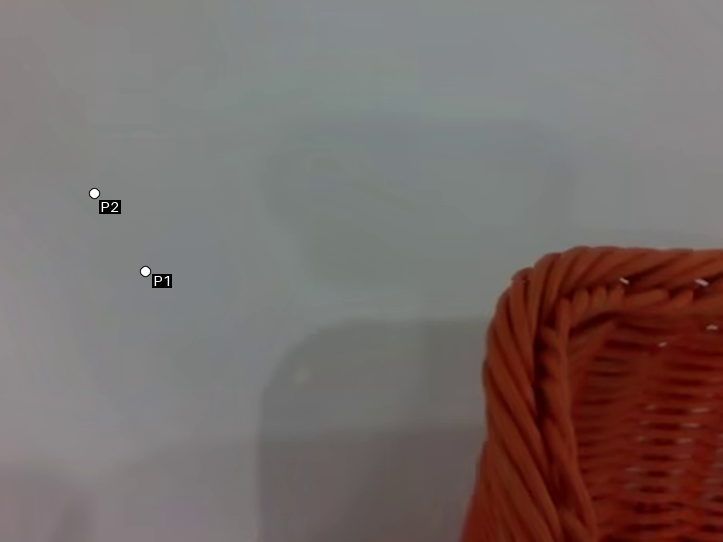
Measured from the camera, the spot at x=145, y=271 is 284mm away.
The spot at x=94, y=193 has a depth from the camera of 293mm.
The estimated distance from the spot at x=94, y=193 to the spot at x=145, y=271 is 29mm.
